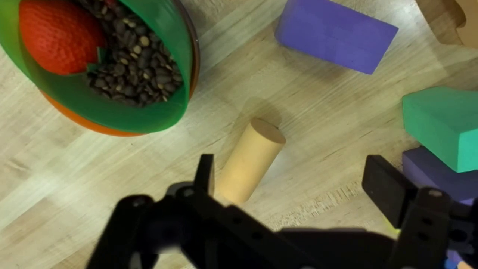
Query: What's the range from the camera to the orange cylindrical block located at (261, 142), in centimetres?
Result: The camera is 23.5 cm from the orange cylindrical block located at (261, 142).
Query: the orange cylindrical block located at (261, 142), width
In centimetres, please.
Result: Close to 3.6 cm.
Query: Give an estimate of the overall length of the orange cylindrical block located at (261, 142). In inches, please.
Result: About 3.2 in, I think.
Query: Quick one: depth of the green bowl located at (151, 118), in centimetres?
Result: 21.6 cm.
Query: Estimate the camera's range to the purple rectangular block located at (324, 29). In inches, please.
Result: Approximately 7.6 in.
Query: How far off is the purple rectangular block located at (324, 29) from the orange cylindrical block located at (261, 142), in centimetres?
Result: 10.0 cm or so.
